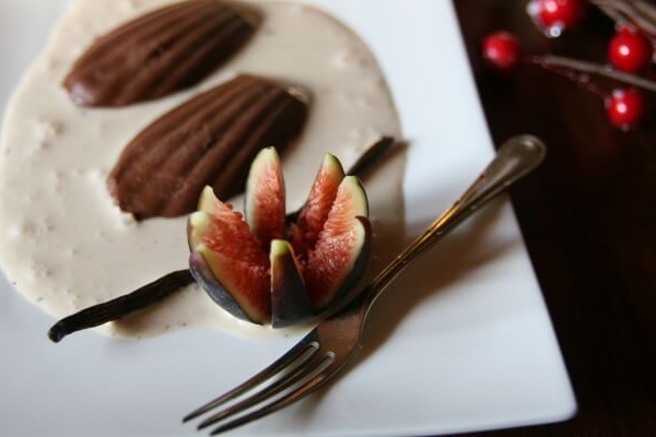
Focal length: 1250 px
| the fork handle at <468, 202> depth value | 0.39 m |
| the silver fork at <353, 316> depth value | 0.37 m |
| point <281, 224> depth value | 0.38 m |
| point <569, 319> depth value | 0.40 m |
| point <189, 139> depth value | 0.41 m |
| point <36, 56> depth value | 0.44 m |
